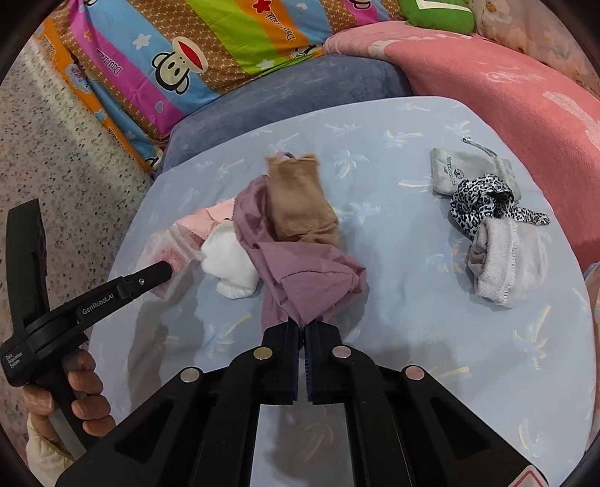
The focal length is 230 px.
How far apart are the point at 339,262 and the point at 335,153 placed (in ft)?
0.599

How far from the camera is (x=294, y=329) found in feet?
0.320

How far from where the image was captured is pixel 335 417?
12.6 cm

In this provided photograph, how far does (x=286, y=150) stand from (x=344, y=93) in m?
0.342

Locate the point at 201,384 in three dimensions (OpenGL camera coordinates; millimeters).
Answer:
(-32, -42, -61)

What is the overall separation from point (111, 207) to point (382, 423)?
87.7cm

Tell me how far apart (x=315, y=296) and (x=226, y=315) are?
117 mm

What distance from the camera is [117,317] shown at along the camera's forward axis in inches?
10.06

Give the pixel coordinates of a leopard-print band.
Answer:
[484, 202]

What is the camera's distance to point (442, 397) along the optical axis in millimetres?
52

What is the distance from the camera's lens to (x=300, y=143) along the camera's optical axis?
0.299 m

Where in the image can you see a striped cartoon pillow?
(169,64)

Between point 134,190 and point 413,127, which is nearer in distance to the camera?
point 413,127

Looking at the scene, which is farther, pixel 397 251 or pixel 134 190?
pixel 134 190

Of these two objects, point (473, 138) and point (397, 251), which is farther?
point (473, 138)

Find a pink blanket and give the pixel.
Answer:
(506, 101)

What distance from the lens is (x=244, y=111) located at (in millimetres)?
485

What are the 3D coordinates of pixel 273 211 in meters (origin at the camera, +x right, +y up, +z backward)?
(-0.016, 0.023, -0.134)

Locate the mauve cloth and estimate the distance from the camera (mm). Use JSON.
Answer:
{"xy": [300, 277], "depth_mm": 118}

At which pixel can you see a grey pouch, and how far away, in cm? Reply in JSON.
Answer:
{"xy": [461, 172], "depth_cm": 19.0}

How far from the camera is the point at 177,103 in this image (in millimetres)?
622

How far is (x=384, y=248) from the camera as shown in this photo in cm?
18.0

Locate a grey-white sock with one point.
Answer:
[506,259]
